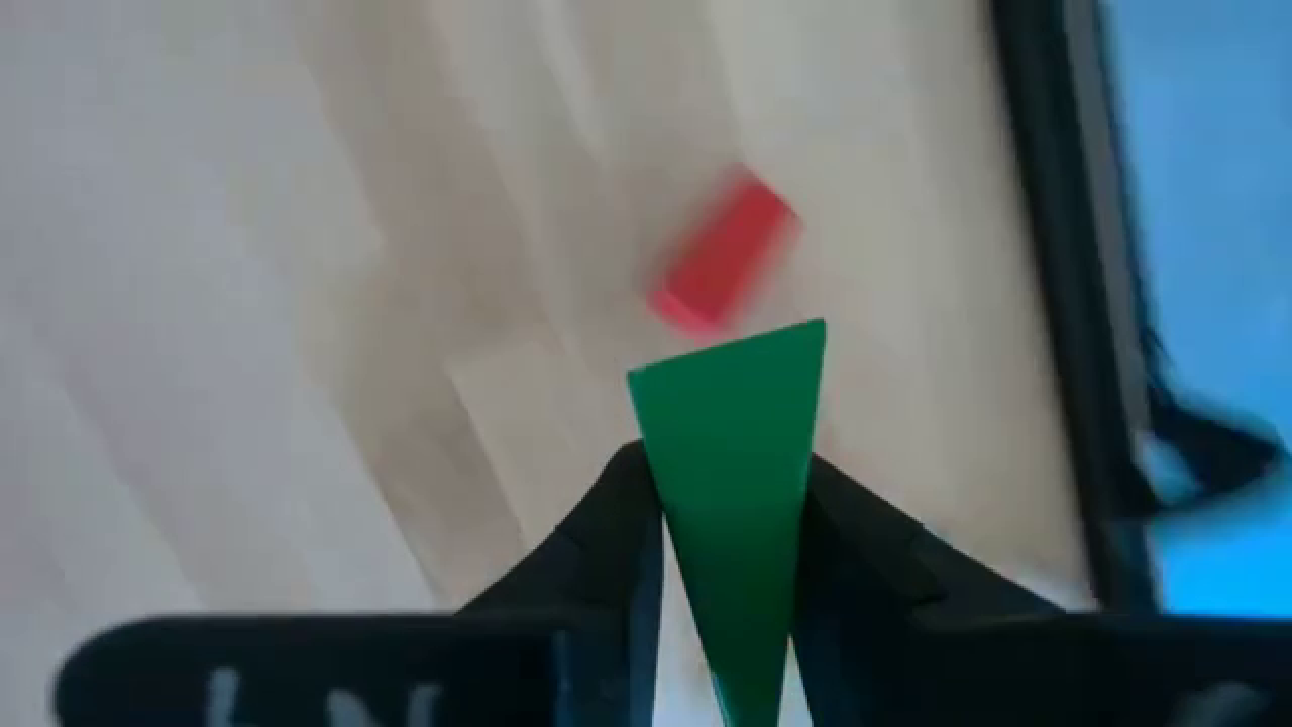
<question>If the camera's axes are x right, y down, z forward, what are the coordinates of the green wedge relative to the camera, in cm?</question>
<answer>(1.1, 2.0, 8.4)</answer>
